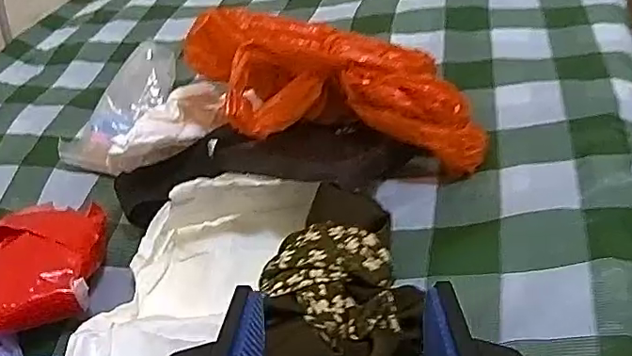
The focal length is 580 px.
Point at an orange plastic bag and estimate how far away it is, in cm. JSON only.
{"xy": [286, 70], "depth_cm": 23.5}
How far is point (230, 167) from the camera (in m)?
0.222
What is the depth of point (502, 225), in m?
0.220
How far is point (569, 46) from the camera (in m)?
0.298
